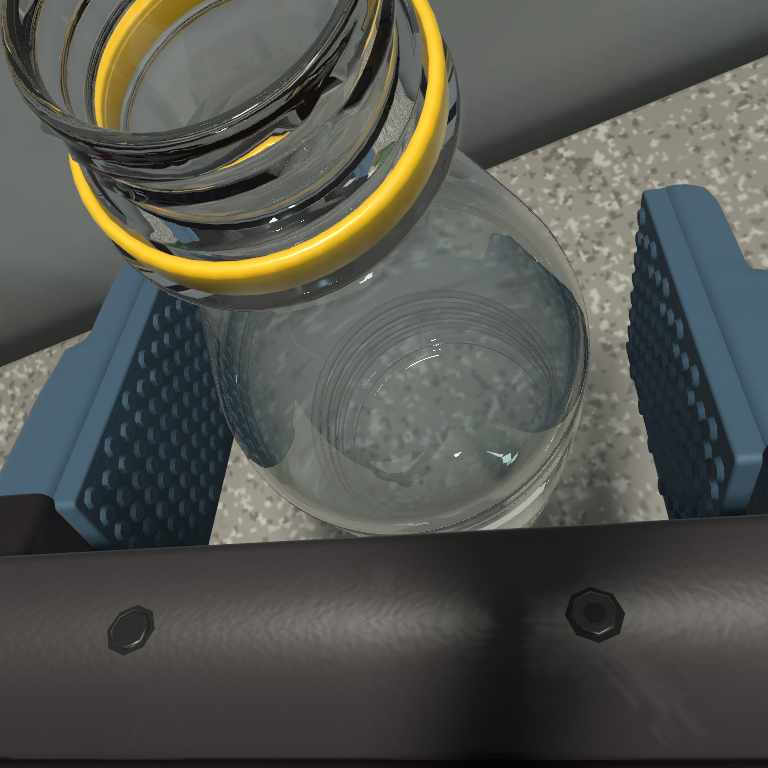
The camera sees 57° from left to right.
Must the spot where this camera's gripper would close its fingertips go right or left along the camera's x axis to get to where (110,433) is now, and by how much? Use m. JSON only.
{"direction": "left", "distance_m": 0.044}

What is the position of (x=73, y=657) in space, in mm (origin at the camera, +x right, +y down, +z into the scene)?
(-30, 26, 67)

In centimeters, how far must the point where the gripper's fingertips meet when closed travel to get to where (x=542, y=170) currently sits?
16.2

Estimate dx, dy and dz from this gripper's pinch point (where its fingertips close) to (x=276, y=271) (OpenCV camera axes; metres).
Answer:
(-0.013, 0.006, -0.080)

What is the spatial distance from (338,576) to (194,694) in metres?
0.016

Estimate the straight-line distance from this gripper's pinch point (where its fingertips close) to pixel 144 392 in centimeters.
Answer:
5.0

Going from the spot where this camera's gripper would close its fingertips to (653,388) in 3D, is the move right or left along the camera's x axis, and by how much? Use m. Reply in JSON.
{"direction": "right", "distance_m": 0.038}

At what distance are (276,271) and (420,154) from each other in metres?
0.013

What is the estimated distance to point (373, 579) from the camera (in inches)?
2.61

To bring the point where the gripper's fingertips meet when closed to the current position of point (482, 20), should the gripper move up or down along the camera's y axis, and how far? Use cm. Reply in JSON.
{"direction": "up", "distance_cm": 9.7}

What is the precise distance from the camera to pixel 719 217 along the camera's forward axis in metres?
0.102

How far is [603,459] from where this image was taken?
0.778 ft

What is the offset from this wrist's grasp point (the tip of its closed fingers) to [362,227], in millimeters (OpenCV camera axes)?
(-7, 3, -80)

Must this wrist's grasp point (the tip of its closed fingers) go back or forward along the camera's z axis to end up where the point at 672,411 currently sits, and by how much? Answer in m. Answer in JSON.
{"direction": "back", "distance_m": 0.027}

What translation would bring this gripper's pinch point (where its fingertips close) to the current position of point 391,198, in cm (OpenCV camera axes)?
(-0.5, 0.1, -8.0)

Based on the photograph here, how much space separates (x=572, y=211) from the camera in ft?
0.857

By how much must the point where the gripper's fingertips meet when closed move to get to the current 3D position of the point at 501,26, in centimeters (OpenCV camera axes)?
(3.1, -9.7, 9.0)

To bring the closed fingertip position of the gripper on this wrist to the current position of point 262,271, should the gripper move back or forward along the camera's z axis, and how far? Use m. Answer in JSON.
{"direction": "back", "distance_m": 0.080}

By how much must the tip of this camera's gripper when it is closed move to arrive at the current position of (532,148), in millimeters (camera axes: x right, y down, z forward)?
(56, -83, 160)
